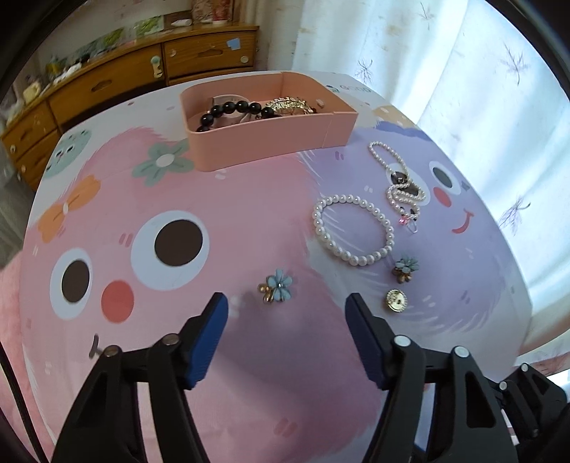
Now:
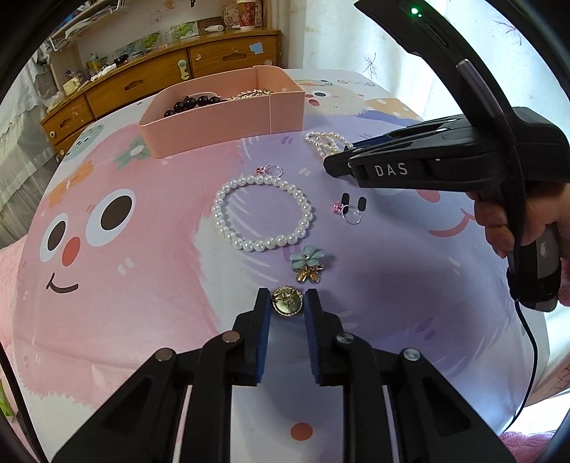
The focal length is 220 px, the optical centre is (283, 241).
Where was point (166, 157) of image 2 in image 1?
[218, 171]
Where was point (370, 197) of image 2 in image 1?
[415, 208]
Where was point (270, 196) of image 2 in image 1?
[354, 213]
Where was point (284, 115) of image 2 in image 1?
[337, 132]
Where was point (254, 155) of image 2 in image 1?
[320, 172]
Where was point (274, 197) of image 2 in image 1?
[357, 214]
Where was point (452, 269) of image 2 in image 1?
[469, 255]
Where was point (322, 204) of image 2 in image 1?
[391, 217]
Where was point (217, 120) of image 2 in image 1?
[282, 133]
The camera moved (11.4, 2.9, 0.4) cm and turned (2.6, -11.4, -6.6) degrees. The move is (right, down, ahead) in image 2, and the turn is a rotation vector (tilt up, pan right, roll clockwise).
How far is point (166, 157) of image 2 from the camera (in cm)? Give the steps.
Match in image 1: (218, 171)
Lens distortion: too large to triangulate
Depth ≈ 20.3 cm
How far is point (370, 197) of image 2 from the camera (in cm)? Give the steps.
Match in image 1: (415, 208)
Lens distortion: too large to triangulate
Depth ≈ 17.3 cm
